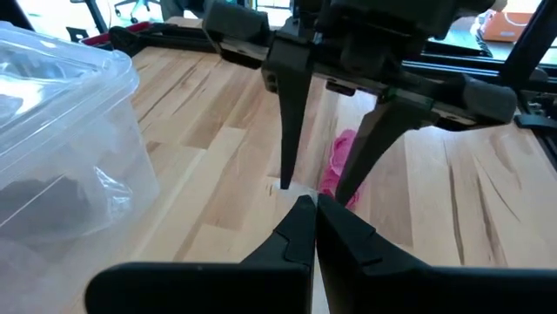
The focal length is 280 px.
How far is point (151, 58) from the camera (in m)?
0.580
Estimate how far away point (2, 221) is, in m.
0.186
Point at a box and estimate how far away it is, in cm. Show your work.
Pixel: (80, 187)
Endpoints: (79, 44), (79, 294)
Apparent size = 294 − 44 = 250 px
Physical size ≈ 22.1 cm
Depth = focal length × physical size / apparent size = 280 × 22.1 / 250 = 24.8 cm
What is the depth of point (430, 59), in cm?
53.6
